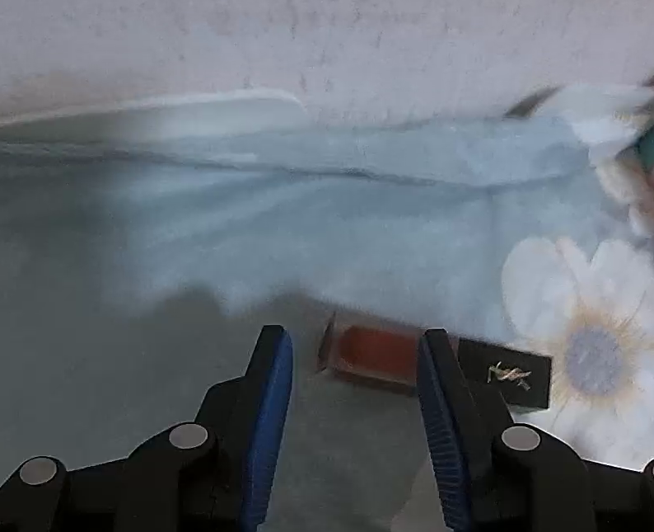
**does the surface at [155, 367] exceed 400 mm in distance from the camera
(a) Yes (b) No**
b

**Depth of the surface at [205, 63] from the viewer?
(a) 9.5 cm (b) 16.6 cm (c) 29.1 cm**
b

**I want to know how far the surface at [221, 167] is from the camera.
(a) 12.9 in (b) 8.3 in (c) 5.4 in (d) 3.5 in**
b

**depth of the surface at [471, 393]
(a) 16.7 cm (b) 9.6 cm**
b

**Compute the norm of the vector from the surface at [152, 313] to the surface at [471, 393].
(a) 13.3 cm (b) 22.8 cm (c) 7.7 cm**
a

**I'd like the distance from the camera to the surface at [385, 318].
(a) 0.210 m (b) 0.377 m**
a

